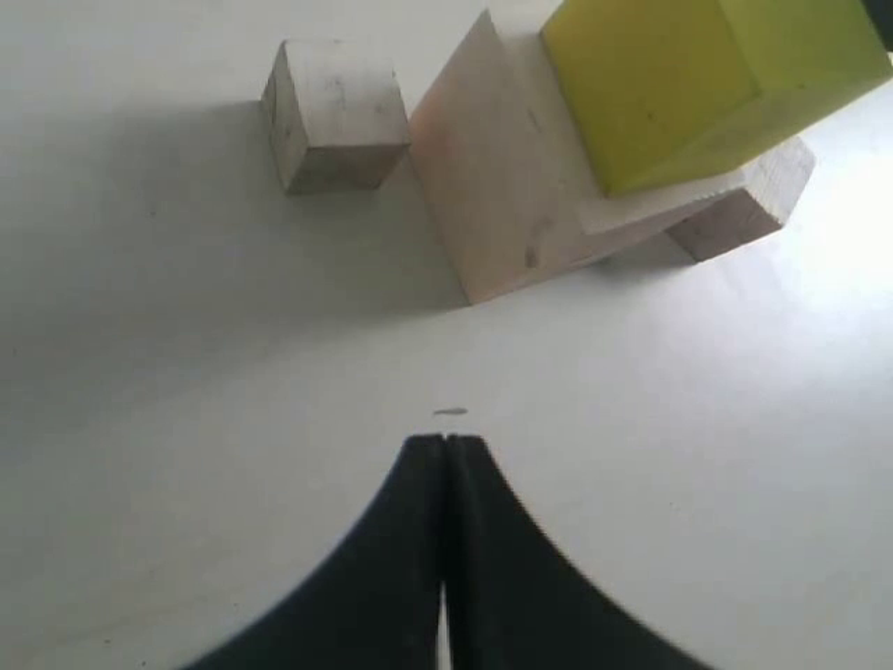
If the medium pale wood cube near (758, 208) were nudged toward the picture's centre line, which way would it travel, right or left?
left
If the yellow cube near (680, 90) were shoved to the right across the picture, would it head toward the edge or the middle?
the edge
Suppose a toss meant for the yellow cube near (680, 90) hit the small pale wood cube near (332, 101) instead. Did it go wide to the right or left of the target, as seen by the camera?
left
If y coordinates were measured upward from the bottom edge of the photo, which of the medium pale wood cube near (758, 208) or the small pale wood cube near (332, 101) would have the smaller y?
the medium pale wood cube
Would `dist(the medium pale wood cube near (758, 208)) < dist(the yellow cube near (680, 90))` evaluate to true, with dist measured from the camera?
no
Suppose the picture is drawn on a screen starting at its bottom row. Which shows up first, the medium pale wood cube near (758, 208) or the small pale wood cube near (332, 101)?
the medium pale wood cube
